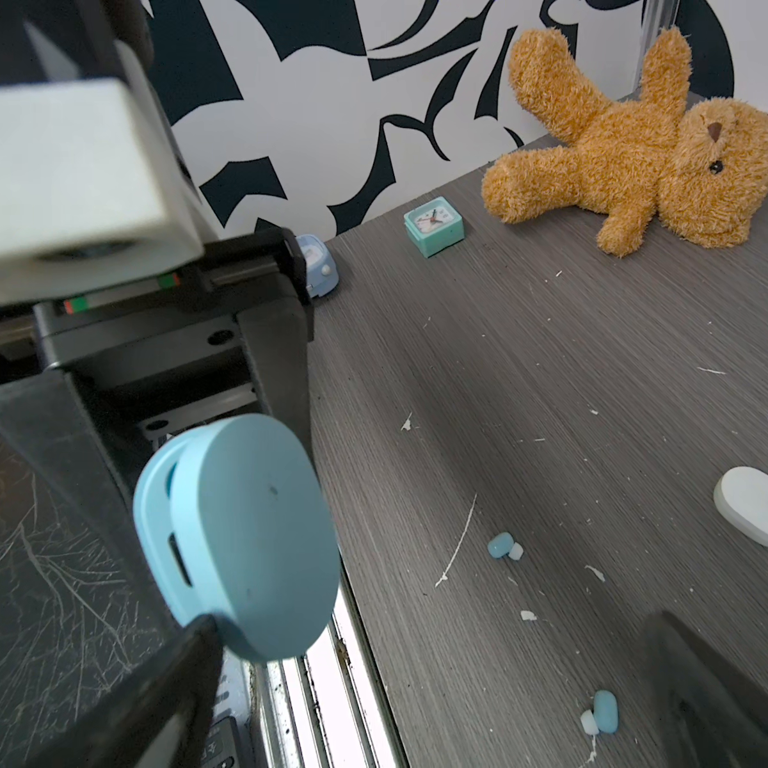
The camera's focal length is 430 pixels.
Q: Estimate the straight-line distance from the gripper tips to the light blue charging case @ column 230, row 491. In inches, please.
A: 2.1
